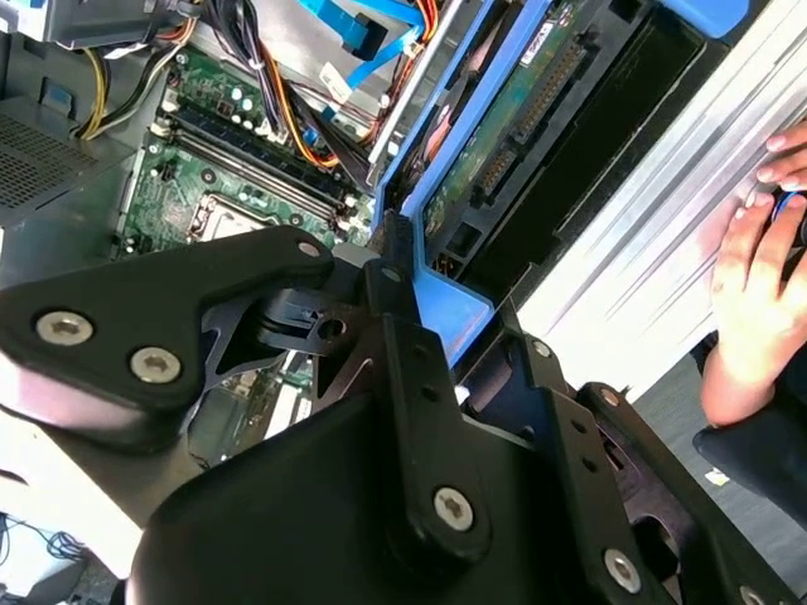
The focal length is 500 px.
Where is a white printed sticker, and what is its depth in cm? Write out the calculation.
Location: (332, 78)
Opposite edges: (324, 67), (346, 99)
Size in pixels = sqrt((346 - 324)**2 + (99 - 67)**2) = 39 px
Actual size ~ 2.5 cm
Distance = focal length * actual size / size in pixels = 500 * 2.5 / 39 = 32.1 cm
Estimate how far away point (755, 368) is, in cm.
45.6
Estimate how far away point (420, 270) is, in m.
0.132
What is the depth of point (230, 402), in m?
0.443
